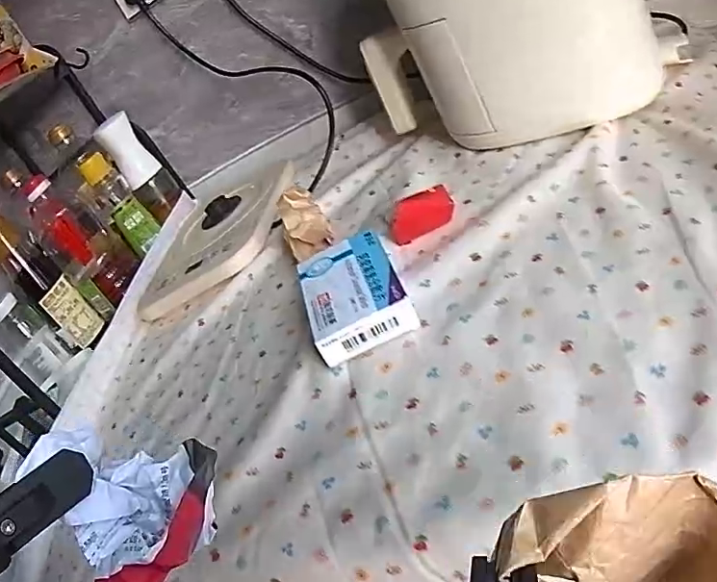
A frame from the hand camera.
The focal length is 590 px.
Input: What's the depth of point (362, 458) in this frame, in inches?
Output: 11.9 in.
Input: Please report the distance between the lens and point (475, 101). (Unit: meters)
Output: 0.473 m.
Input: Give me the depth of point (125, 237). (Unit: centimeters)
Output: 73.2 cm.
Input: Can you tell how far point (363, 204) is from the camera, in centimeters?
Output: 55.5 cm.
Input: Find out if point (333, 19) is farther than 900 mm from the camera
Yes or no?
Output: No.
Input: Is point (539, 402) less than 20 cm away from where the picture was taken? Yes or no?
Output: No.
